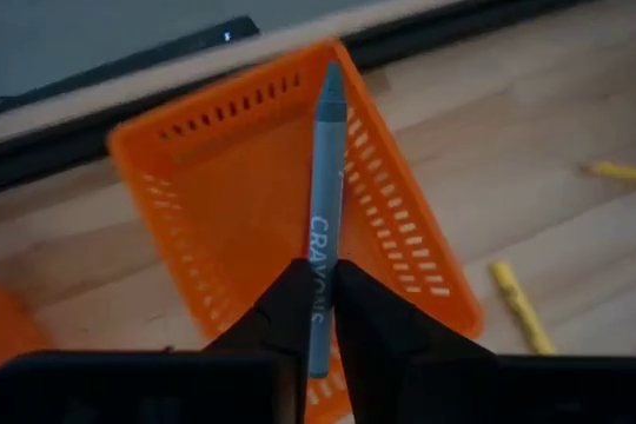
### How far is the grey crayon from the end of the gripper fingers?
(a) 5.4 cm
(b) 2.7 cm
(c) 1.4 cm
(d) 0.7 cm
b

